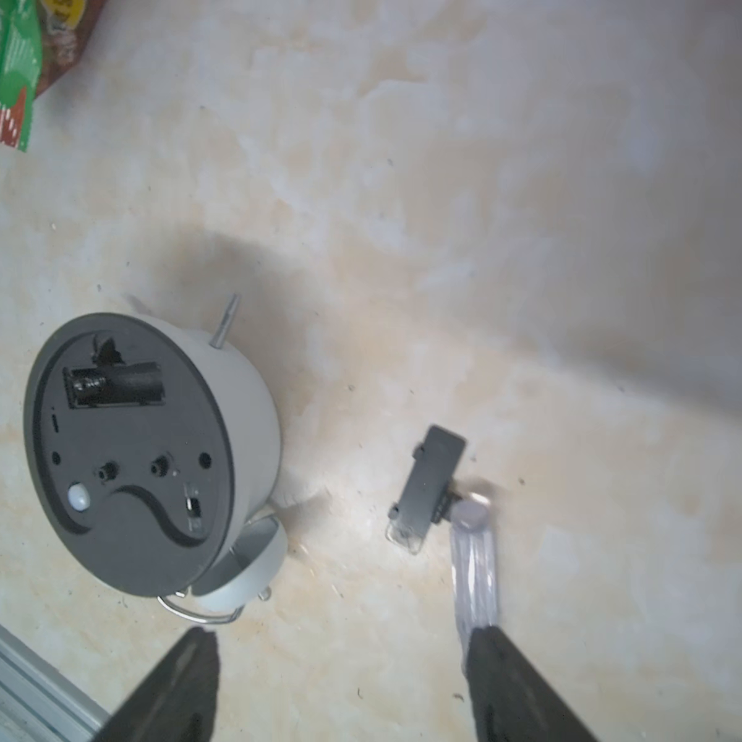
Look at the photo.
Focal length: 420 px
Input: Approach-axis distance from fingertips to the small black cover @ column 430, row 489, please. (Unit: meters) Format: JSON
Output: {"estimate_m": 0.083}
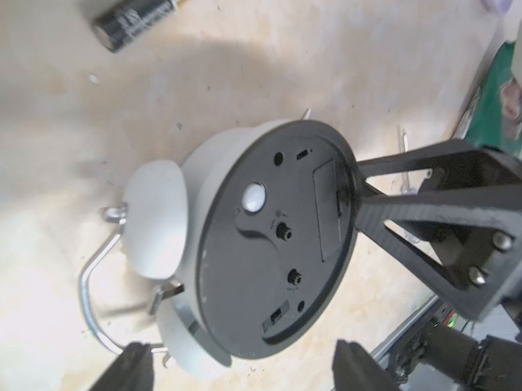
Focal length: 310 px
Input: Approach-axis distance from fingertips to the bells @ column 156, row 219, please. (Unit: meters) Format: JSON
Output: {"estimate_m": 0.033}
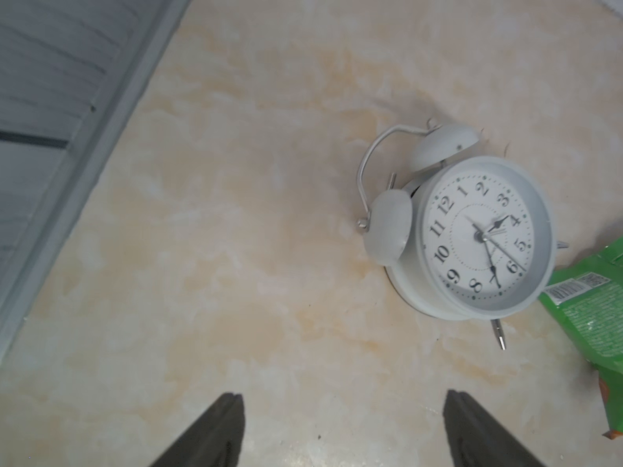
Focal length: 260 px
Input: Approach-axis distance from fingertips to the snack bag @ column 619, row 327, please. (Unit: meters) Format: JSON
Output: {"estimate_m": 0.086}
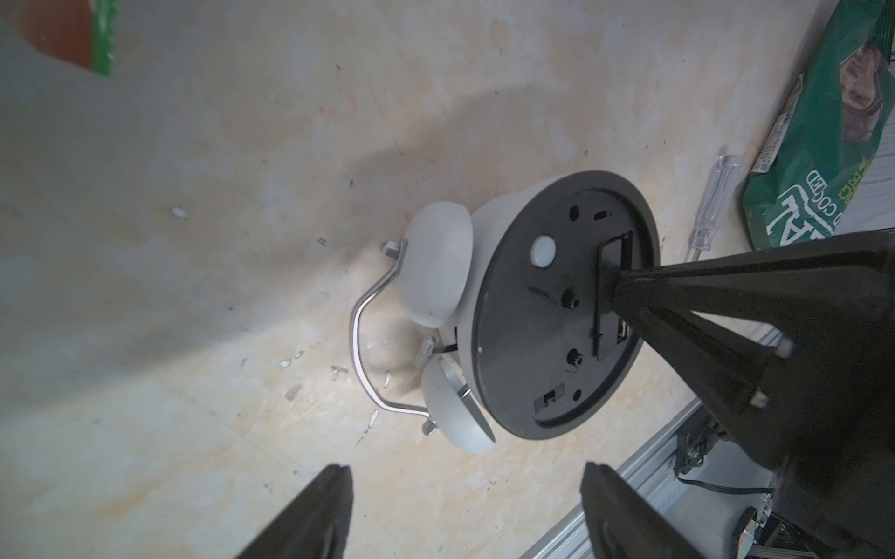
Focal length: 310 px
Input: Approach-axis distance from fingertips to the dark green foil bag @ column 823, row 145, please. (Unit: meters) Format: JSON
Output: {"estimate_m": 0.237}
